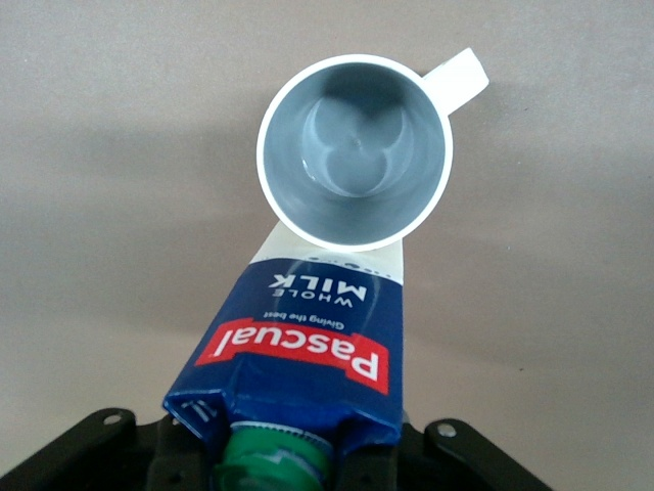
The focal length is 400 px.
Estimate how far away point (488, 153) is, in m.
0.25
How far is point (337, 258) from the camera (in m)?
0.15
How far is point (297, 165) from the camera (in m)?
0.23
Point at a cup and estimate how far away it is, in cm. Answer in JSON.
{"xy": [355, 140], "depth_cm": 24.8}
